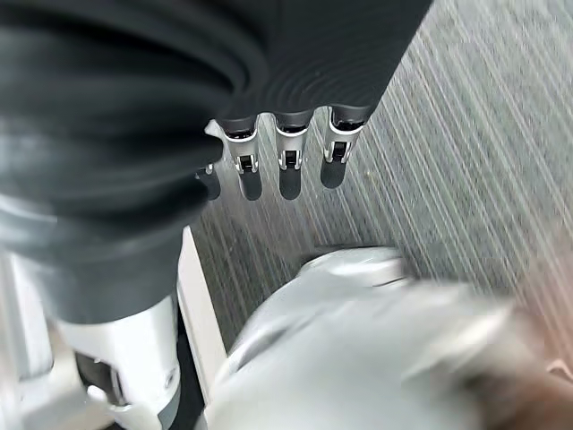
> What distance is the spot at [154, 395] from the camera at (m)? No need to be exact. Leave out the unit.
0.08
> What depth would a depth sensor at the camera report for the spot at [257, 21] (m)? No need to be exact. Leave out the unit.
0.05
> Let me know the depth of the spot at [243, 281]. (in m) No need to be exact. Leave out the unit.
0.72
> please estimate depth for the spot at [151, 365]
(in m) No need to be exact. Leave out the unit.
0.07
